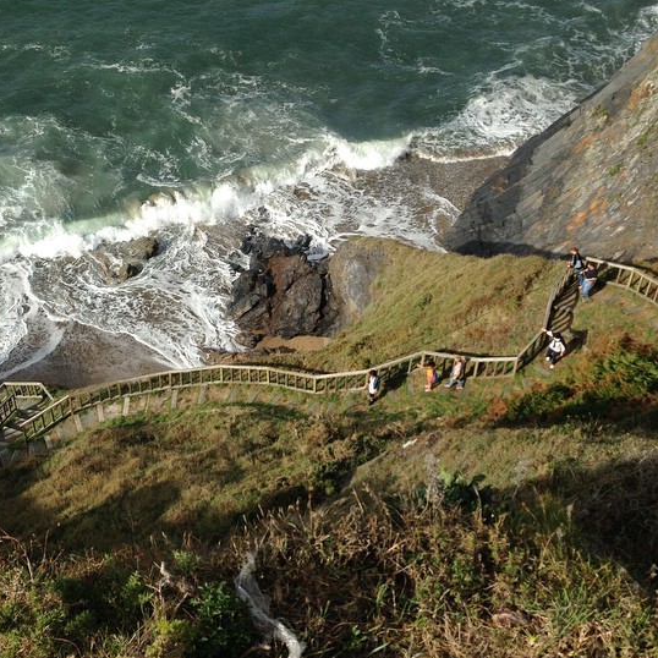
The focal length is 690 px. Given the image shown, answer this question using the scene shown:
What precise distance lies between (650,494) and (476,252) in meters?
22.8

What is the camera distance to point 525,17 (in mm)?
57615

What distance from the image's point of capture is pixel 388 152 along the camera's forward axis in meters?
45.7

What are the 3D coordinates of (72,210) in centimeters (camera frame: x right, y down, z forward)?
(-1554, -716, 4147)

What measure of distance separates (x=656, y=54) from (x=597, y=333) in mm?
16198

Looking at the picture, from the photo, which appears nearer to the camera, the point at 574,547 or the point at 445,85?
the point at 574,547

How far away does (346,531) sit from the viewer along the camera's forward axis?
33.4ft

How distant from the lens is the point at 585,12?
57542mm

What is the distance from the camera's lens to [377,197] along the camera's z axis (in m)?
42.3

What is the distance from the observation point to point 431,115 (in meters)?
48.4

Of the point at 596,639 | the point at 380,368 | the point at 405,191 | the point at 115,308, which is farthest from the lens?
the point at 405,191

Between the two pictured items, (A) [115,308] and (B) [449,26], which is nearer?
(A) [115,308]

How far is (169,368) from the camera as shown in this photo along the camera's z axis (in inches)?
1269

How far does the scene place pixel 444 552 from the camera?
33.0 feet

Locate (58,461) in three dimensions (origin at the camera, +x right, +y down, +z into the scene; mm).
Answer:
(-8903, 4359, 22507)

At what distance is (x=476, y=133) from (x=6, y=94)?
32.5 meters

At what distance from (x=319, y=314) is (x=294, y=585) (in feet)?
77.4

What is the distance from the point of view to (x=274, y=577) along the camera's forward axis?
976cm

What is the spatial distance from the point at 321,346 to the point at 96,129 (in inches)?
1024

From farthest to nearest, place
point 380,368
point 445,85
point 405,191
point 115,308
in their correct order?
point 445,85, point 405,191, point 115,308, point 380,368

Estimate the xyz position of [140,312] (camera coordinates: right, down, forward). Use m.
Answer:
(-9.86, -0.86, 35.81)

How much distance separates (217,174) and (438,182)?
45.7ft
